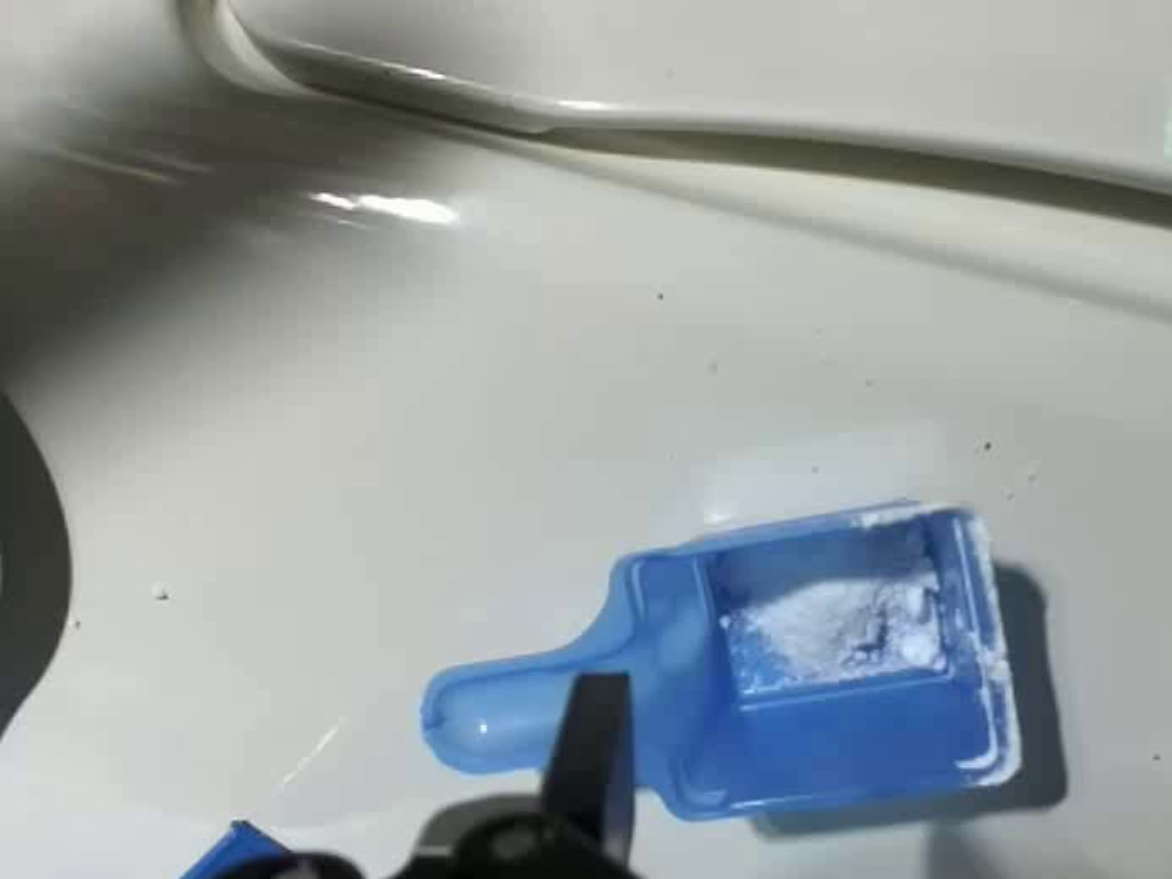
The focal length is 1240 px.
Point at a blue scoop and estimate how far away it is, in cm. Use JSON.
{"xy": [802, 633], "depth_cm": 28.7}
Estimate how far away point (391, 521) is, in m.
0.310
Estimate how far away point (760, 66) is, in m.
0.276
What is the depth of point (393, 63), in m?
0.285
